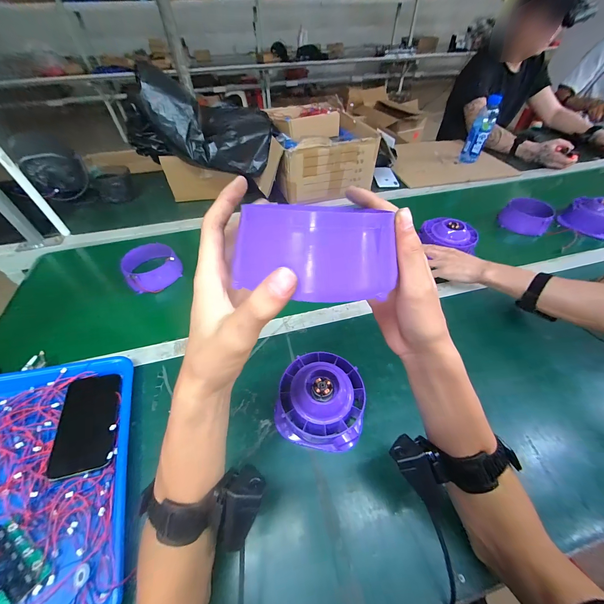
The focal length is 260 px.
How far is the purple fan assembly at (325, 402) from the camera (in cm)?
39.8
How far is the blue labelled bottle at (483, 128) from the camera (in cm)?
95.8
